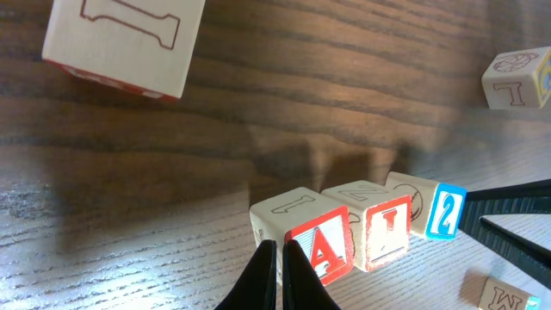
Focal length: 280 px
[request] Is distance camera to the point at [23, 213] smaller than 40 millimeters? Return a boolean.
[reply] false
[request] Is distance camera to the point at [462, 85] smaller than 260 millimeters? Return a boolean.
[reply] true
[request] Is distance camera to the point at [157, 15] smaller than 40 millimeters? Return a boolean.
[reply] false
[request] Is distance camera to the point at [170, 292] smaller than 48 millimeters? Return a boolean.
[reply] false
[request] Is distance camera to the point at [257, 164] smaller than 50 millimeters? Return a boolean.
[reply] false
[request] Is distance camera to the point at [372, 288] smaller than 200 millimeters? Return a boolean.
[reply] true
